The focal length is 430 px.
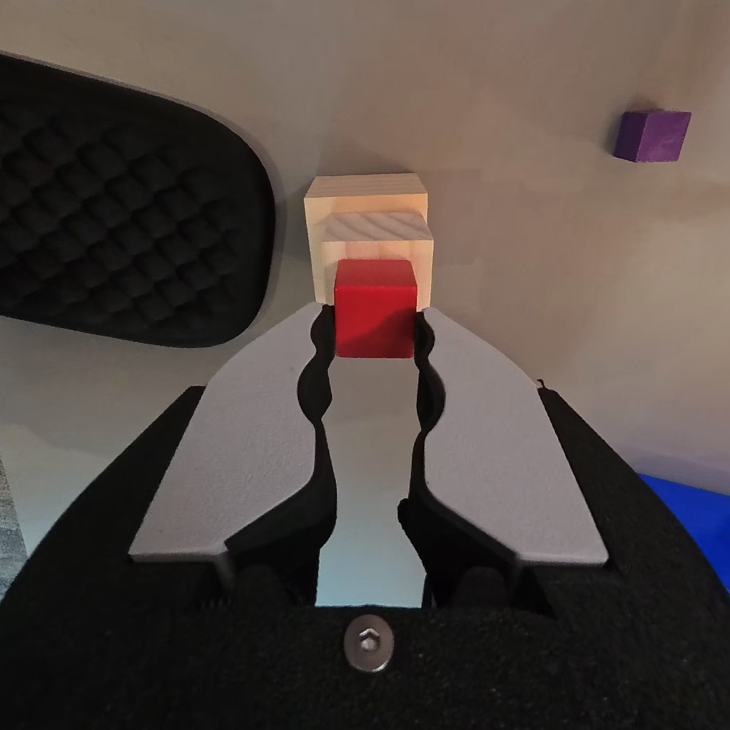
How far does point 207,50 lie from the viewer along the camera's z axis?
186 mm

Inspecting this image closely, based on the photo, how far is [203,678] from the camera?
0.05m

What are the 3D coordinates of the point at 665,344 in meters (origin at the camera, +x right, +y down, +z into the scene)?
(0.191, -0.014, 0.269)

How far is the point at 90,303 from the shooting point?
232mm

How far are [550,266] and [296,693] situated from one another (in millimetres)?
242

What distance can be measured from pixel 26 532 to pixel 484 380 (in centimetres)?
42.3

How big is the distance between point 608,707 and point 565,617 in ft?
0.04

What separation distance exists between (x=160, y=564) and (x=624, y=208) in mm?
257

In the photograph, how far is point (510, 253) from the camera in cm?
23.7

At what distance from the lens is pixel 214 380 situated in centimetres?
9.6

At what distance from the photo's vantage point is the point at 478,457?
0.08 metres

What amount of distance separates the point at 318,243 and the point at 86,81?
124 millimetres

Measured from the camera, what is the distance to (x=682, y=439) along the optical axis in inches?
12.33

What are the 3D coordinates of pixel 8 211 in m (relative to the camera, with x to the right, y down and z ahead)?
(-0.170, -0.074, 0.207)

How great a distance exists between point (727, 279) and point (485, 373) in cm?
24.1

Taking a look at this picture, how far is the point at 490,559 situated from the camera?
0.213ft

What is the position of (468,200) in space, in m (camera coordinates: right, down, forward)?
(0.055, -0.087, 0.221)

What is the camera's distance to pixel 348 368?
27.9cm
